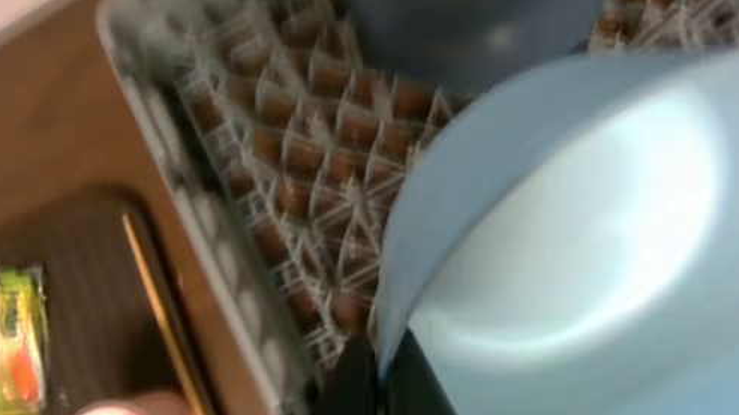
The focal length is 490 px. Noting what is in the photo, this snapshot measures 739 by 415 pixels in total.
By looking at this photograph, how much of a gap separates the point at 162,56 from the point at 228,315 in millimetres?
238

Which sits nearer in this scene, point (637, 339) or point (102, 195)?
point (637, 339)

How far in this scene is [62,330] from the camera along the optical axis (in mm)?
433

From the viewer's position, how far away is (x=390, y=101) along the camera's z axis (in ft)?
1.38

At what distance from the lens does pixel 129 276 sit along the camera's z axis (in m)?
0.43

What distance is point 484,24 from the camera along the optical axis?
0.33 metres

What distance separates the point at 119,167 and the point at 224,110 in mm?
113

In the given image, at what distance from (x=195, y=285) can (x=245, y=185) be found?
0.324ft

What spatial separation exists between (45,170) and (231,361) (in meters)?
0.25

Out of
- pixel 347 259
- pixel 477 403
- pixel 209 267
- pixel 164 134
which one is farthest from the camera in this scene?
pixel 347 259

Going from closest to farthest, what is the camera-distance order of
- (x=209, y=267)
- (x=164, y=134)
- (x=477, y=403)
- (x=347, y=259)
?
(x=477, y=403) → (x=209, y=267) → (x=164, y=134) → (x=347, y=259)

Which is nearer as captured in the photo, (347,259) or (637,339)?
(637,339)

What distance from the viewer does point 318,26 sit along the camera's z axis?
0.43 m

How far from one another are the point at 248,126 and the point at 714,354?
1.226 feet

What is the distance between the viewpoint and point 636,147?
119 mm

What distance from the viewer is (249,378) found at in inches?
16.46

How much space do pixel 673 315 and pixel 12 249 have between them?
20.27 inches

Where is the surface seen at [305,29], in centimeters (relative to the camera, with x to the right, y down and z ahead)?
(-5.8, -16.2, 43.5)

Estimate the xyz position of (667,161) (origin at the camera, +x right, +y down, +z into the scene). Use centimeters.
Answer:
(7.6, -1.2, 12.3)

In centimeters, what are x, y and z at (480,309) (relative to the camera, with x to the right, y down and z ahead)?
(3.2, 2.9, 13.9)

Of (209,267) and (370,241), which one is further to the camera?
(370,241)

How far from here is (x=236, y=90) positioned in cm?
43.7

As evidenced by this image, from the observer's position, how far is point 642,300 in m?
0.15
